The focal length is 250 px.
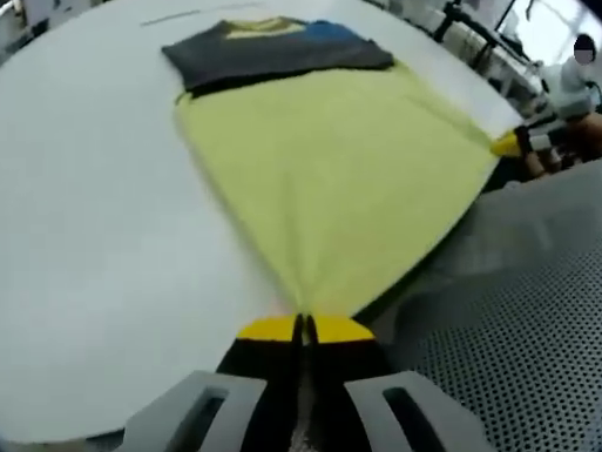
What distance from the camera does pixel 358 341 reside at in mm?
89

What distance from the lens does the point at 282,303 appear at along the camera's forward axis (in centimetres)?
14.5

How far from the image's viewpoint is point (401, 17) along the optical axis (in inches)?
90.79

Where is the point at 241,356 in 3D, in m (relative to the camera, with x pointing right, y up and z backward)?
(-0.022, -0.048, -0.080)

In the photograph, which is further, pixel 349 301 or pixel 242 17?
pixel 242 17

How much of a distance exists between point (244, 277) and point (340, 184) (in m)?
0.096

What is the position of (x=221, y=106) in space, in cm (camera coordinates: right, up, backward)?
(-7.4, 11.0, -20.4)

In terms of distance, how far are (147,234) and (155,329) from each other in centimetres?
6.4

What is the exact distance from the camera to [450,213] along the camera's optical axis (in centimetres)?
19.4

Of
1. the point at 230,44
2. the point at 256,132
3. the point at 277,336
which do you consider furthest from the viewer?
the point at 230,44

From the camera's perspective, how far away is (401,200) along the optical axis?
18.7 centimetres

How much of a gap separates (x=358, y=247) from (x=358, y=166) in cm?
7.0

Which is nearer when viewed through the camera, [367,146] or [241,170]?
[241,170]

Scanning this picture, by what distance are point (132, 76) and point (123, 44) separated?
162mm

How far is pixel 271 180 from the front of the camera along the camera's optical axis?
174mm

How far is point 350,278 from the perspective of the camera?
0.503 ft

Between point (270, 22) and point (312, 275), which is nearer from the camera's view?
point (312, 275)

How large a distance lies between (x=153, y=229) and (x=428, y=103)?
351mm

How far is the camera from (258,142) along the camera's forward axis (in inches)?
7.43

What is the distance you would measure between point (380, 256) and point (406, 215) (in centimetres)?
4.3

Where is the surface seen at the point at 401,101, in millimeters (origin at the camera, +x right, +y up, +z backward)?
(124, 151, -261)

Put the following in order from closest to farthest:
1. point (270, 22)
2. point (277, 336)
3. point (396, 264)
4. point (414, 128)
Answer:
1. point (277, 336)
2. point (396, 264)
3. point (414, 128)
4. point (270, 22)

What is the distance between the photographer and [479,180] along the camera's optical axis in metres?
0.225
